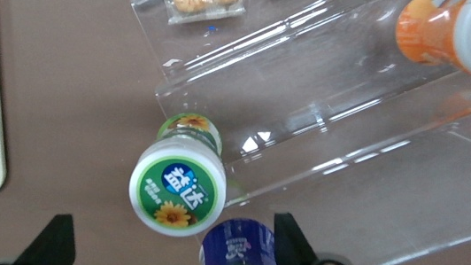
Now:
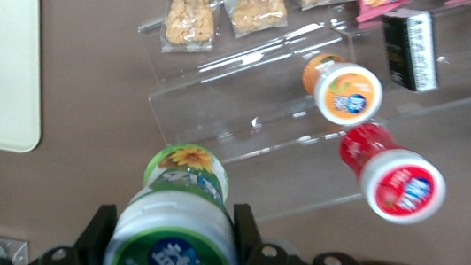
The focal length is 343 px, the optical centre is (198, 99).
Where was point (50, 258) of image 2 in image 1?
on the gripper
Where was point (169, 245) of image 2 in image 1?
moved
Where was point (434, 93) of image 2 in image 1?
out of view
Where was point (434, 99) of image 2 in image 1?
out of view
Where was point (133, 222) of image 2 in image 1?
moved
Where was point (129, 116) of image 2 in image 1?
[128, 132]
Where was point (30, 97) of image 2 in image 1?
out of view
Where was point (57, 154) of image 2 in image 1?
[32, 196]
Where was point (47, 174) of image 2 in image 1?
[19, 225]
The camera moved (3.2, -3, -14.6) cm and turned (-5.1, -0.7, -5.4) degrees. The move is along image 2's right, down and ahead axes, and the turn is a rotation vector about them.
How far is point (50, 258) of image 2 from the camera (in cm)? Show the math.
In image 1: it moves with the camera, so can't triangulate
Depth ≈ 10.2 cm
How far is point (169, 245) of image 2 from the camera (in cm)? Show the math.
In image 1: it moved, so can't triangulate
Depth ≈ 12.5 cm
